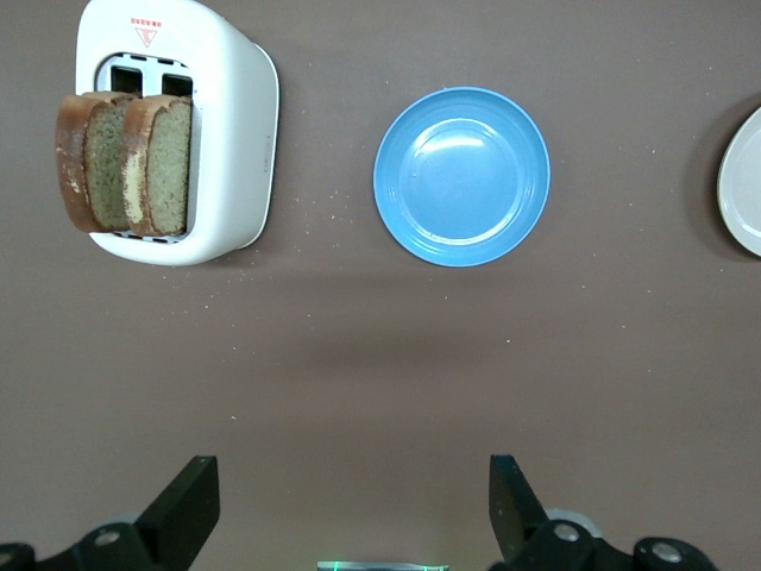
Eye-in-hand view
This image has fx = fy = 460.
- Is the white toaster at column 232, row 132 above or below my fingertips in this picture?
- Above.
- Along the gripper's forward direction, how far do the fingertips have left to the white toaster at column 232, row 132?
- About 24.4cm.
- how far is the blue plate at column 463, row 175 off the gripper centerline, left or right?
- Right: 10.1cm.
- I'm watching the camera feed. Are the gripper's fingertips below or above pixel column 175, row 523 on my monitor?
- Above.
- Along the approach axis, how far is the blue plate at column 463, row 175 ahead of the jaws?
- About 38.6cm.
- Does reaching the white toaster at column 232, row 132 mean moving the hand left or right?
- Left.
